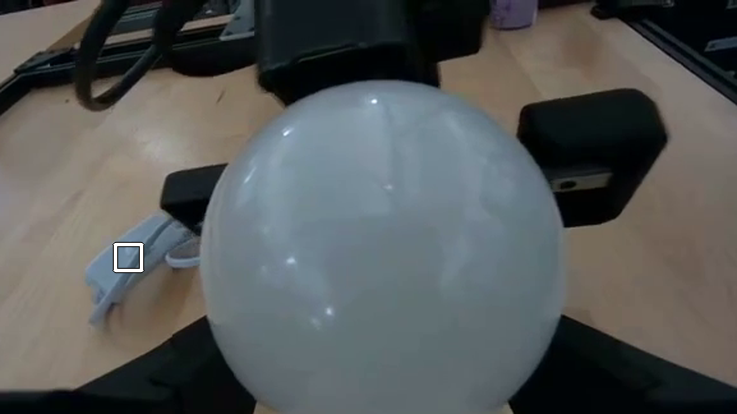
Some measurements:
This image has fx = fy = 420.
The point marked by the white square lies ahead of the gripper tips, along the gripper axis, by 0.132 m.
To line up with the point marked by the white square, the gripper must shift left.
